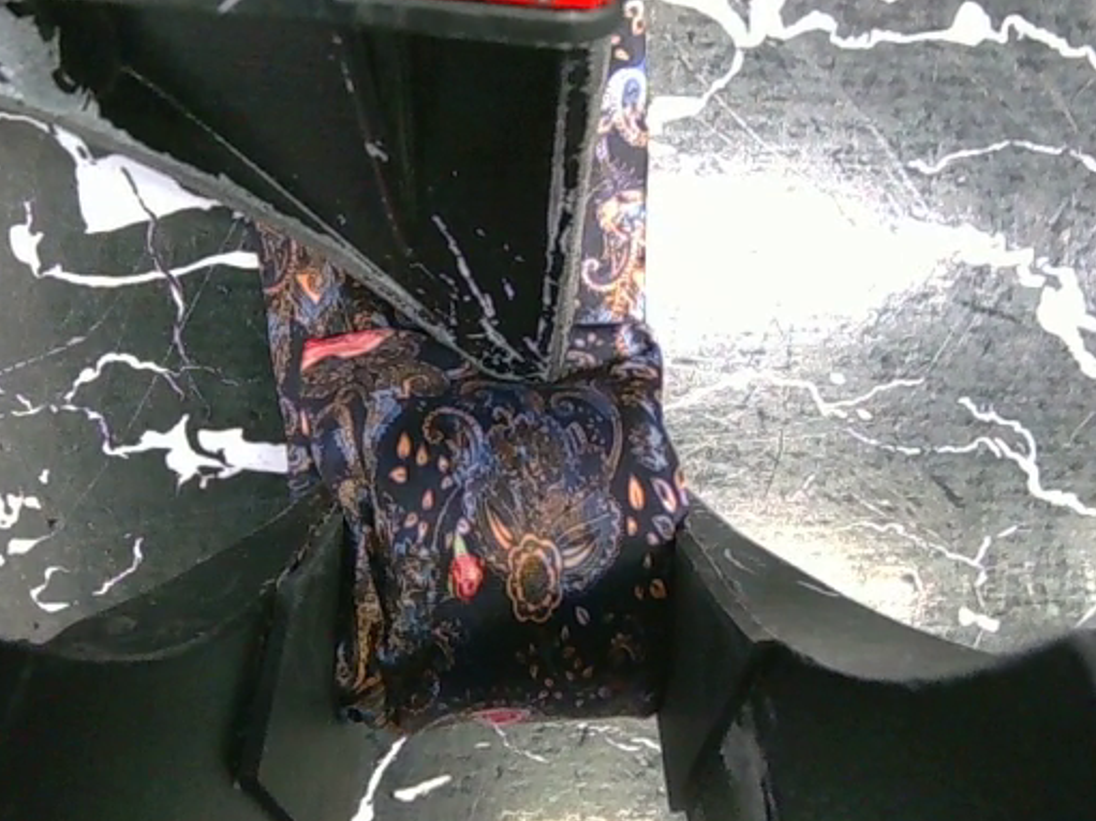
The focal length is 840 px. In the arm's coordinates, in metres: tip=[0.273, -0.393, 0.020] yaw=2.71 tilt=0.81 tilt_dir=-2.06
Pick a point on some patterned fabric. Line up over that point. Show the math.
Patterned fabric: at (513, 509)
Spot straight below the gripper: (517, 485)
Error right in the image ≈ -0.002 m
Error up in the image ≈ 0.004 m
Image right, in the arm's axes = (cos(yaw), sin(yaw)) = (cos(2.71), sin(2.71)) = (-0.908, 0.418)
Image up, in the arm's axes = (-sin(yaw), cos(yaw)) = (-0.418, -0.908)
Move = error right * image right + error up * image up = -0.002 * (-0.908, 0.418) + 0.004 * (-0.418, -0.908) = (0.000, -0.004) m
Goal = tip + move = (0.273, -0.393) + (0.000, -0.004) = (0.273, -0.397) m
Length of the move = sqrt(0.000^2 + (-0.004)^2) = 0.004 m
Lined up to begin with (within 0.02 m)? 0.004 < 0.02, so yes
